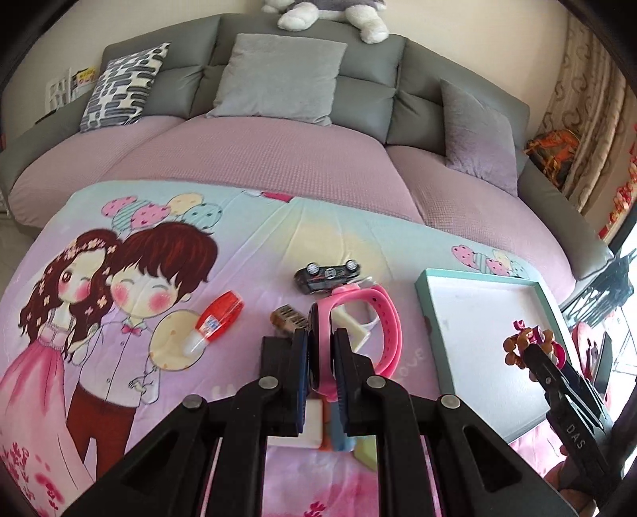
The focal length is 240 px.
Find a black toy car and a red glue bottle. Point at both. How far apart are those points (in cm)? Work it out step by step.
Black toy car: at (315, 277), depth ≈ 25.1 cm
Red glue bottle: at (222, 313), depth ≈ 21.4 cm
Offset in the image plane ≈ 9.2 cm
Depth offset = 25.1 - 21.4 = 3.7 cm
Total distance = √(offset in the image plane² + depth offset²) = √(9.2² + 3.7²) = 9.9 cm
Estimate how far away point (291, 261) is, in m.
0.290
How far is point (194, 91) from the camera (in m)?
0.693
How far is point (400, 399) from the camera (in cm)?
6.6
